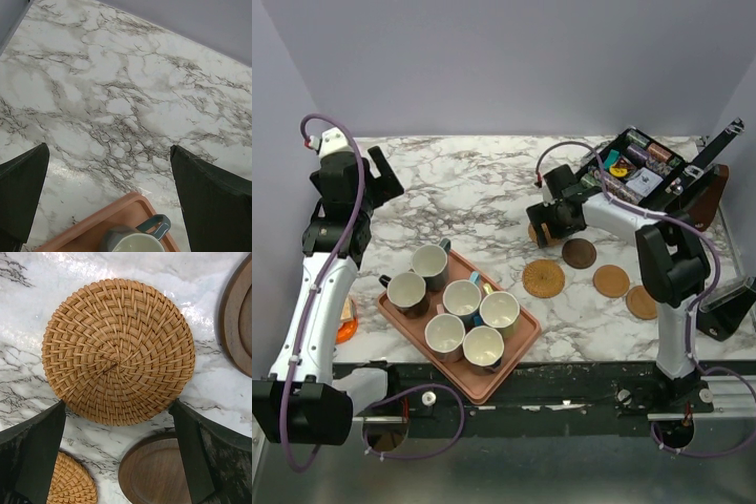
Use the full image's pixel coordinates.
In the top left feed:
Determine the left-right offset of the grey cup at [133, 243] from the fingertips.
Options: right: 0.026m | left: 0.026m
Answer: right: 0.026m
